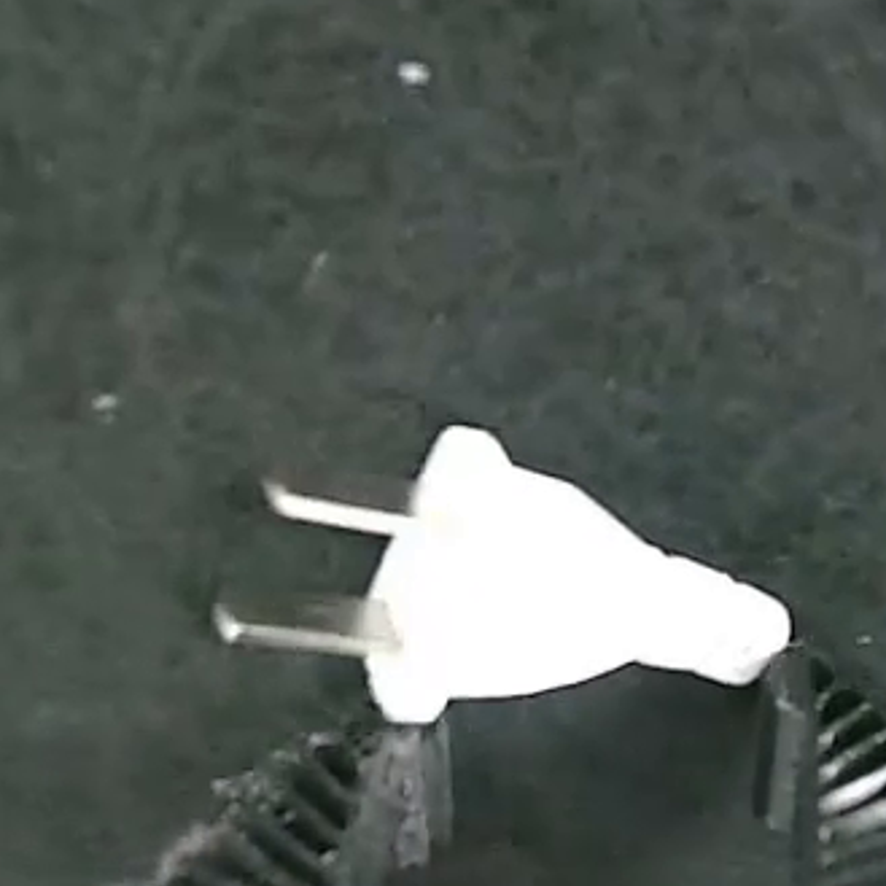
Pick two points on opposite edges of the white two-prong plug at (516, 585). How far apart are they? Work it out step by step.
Real size ≈ 2.3 cm
Endpoints: (459, 702), (567, 482)
Size in the image = √((567 - 459)² + (702 - 482)²) = 245 px
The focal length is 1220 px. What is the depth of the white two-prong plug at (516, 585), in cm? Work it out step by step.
Distance from the camera = focal length × real size / size in the image = 1220 × 2.3 / 245 = 11.5 cm
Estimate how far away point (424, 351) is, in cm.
10.1
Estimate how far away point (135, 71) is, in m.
0.09
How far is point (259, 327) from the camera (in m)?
0.10
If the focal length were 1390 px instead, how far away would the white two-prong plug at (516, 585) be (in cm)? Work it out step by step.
Distance from the camera = focal length × real size / size in the image = 1390 × 2.3 / 245 = 13.0 cm
